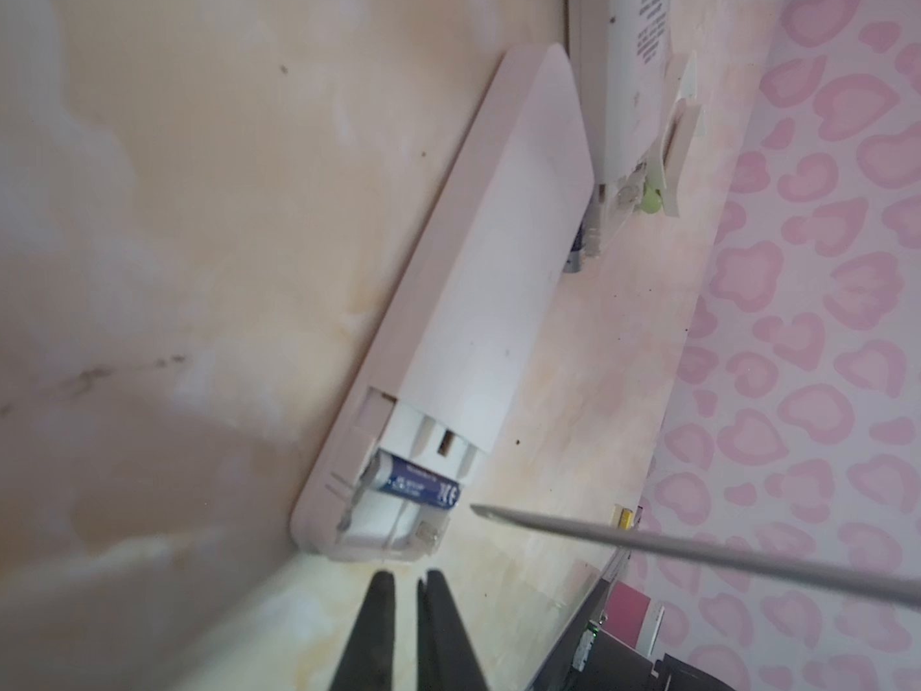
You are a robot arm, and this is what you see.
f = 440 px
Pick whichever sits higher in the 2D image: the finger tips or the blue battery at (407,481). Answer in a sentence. In the 2D image, the blue battery at (407,481) appears higher than the finger tips.
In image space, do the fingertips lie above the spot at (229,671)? Yes.
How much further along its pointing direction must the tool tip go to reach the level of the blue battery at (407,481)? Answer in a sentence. The approach-axis offset between the TCP and the blue battery at (407,481) is 1.6 centimetres.
